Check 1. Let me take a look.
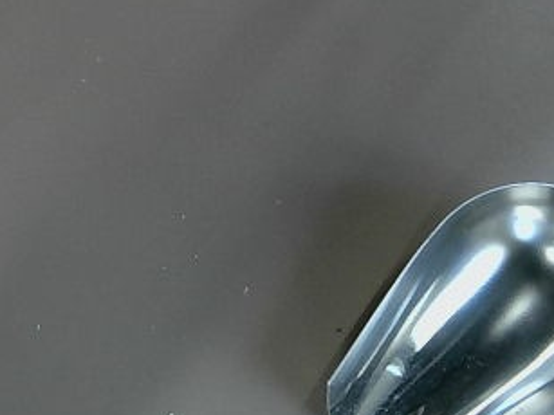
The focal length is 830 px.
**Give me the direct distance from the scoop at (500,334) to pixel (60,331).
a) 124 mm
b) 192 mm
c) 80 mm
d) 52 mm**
b

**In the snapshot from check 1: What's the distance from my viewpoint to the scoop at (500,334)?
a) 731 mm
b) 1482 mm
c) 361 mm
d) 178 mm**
c

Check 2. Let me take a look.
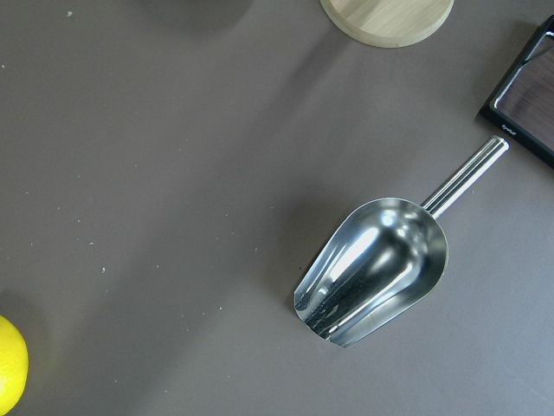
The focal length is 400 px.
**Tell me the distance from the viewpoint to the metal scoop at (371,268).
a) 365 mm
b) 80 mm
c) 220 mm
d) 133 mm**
a

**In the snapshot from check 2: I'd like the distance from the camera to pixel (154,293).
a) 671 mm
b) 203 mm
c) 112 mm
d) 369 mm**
d

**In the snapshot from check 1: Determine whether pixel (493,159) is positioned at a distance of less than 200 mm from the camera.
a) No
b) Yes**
a

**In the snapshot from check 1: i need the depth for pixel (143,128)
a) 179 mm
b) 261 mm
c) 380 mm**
c

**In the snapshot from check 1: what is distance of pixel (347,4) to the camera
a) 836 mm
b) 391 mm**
b

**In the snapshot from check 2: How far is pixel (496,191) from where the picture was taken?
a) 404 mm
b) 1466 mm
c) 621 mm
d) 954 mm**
a

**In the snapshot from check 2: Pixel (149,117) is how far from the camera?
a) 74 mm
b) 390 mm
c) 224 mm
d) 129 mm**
b

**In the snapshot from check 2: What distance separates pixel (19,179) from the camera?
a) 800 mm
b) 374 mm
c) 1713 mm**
b

